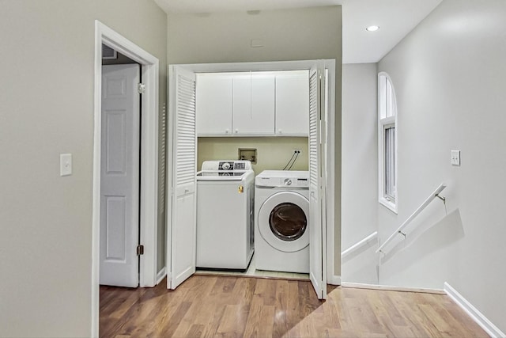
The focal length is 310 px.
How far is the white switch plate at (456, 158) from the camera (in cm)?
255.3
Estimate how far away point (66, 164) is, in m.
1.69
